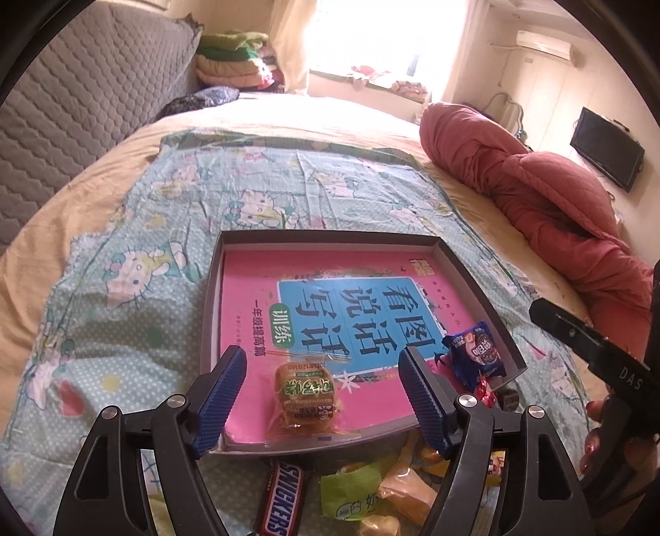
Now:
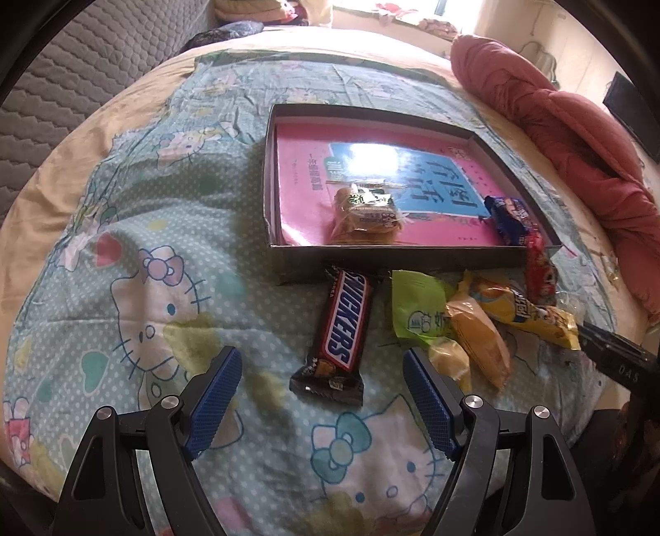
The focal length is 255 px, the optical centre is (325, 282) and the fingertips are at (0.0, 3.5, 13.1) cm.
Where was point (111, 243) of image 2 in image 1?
[72, 395]
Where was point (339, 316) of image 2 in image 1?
[275, 505]
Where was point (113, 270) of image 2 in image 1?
[79, 424]
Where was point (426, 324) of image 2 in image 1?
[356, 508]
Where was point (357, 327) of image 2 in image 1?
[292, 512]
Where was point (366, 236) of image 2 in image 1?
[302, 428]
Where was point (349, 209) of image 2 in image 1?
[284, 403]
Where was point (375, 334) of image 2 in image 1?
[313, 507]
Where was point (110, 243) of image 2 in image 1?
[71, 394]
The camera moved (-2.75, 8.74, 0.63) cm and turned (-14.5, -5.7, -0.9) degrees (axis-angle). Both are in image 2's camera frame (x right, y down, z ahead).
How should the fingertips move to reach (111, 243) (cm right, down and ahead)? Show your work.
In image 1: (72, 395)
Lens distortion: too large to triangulate
Depth ≈ 14.7 cm
Right of the camera ≈ -16.9 cm
Down from the camera ≈ -3.1 cm
Offset = (right, down, depth) - fingertips = (-16.9, -3.1, 14.7) - (0.0, 3.5, 13.1) = (-16.9, -6.6, 1.6) cm
Between the fingers? no
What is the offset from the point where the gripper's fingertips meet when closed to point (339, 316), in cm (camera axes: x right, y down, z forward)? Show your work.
In image 1: (275, 505)
Lens distortion: too large to triangulate
Depth ≈ 13.8 cm
Right of the camera = (x - centre x) * depth / focal length = (339 - 325) * 13.8 / 255 = 0.8 cm
Down from the camera = (y - centre y) * depth / focal length = (316 - 282) * 13.8 / 255 = 1.8 cm
Offset = (right, down, depth) - fingertips = (0.8, 1.8, 13.8) - (0.0, 3.5, 13.1) = (0.8, -1.7, 0.7) cm
Between the fingers? maybe
